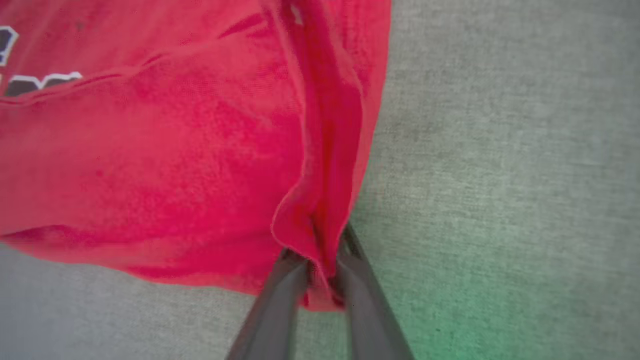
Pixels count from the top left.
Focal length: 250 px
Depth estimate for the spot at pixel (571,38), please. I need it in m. 0.08 m
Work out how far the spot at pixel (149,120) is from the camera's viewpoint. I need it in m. 0.11 m
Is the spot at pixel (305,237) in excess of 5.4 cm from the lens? Yes
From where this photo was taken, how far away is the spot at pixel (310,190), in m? 0.09 m
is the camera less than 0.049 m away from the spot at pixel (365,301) No
